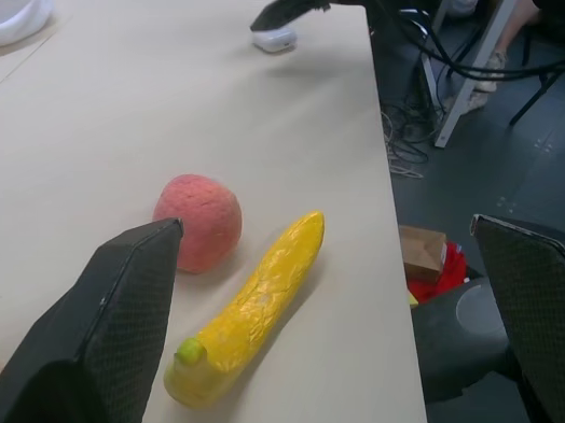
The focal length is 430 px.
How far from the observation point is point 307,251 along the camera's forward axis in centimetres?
27.6

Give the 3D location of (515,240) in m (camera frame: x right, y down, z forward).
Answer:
(0.047, 0.006, 0.085)

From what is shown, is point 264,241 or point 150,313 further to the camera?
point 264,241

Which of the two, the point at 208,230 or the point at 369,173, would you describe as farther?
the point at 369,173

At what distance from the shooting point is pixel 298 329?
26.9 cm

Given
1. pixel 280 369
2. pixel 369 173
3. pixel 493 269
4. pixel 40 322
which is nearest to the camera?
pixel 40 322

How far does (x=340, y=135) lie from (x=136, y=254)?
0.36 m

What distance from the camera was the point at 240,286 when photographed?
0.934 ft

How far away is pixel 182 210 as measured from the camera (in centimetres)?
26.0

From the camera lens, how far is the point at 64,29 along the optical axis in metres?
0.53

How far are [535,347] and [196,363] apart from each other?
15.5 cm

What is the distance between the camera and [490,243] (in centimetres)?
9.5

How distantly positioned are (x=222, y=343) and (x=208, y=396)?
0.03m

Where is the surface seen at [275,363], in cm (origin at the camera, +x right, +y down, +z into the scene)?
(-0.4, 9.0, 25.3)

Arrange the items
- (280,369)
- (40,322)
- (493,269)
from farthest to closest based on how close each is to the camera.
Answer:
(280,369) > (493,269) > (40,322)

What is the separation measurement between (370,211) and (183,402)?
8.30 inches

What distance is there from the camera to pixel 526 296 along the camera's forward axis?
0.08 meters

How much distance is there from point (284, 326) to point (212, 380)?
0.241ft

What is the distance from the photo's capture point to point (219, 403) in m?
0.24

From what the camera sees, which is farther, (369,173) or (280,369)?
(369,173)

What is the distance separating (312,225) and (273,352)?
0.280 feet

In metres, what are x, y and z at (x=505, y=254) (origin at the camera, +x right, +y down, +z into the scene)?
(0.046, 0.009, 0.088)

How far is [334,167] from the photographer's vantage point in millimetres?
384
